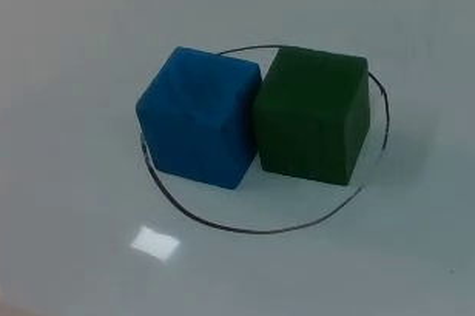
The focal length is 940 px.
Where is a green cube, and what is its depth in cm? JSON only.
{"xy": [312, 100], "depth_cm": 46.8}
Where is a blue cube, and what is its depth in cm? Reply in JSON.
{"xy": [196, 105], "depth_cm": 47.3}
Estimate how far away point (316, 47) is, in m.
0.58
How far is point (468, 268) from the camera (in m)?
0.46
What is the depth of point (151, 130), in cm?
48.4
